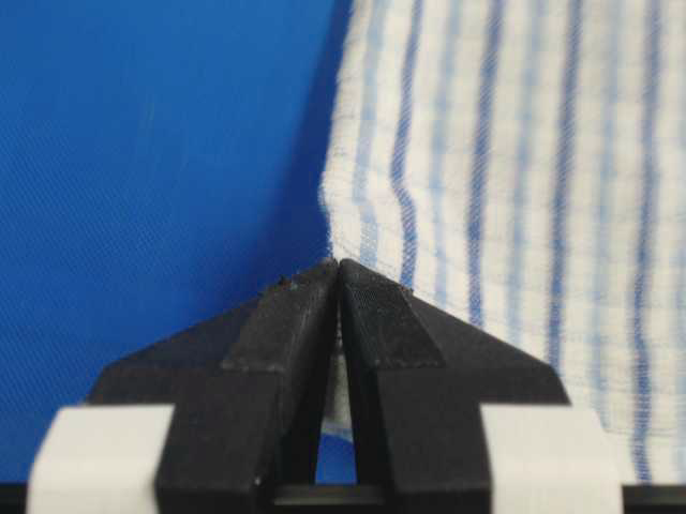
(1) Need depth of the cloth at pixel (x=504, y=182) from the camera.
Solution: roughly 20.9 centimeters
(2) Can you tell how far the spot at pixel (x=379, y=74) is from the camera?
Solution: roughly 21.1 centimeters
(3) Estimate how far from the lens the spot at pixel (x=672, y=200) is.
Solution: roughly 20.9 centimeters
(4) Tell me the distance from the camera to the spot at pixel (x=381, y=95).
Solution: roughly 20.9 centimeters
